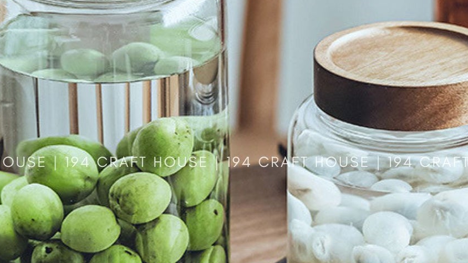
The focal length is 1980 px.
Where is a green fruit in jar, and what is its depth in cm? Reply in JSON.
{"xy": [65, 140], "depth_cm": 94.2}
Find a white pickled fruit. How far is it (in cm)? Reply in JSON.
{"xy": [453, 212], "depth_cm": 94.1}
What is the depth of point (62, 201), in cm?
93.7
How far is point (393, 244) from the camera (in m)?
0.940
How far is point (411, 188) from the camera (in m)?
0.945
